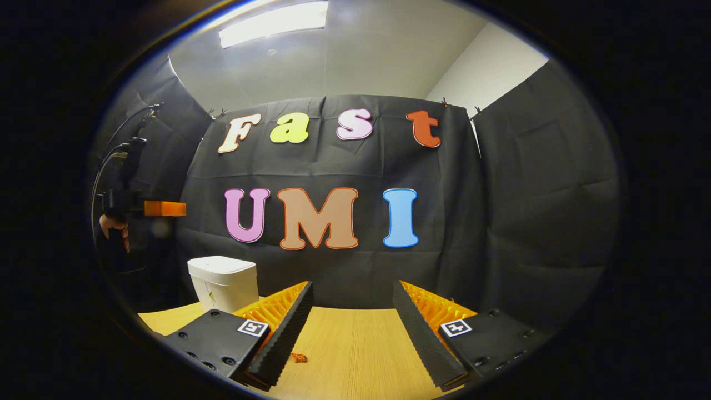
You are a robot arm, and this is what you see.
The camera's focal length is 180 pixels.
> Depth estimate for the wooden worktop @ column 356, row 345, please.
~43.7 cm
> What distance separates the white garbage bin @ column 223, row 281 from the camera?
~39.0 cm
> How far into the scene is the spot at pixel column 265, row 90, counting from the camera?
~164.5 cm
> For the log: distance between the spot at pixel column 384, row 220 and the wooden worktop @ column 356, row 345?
~57.8 cm
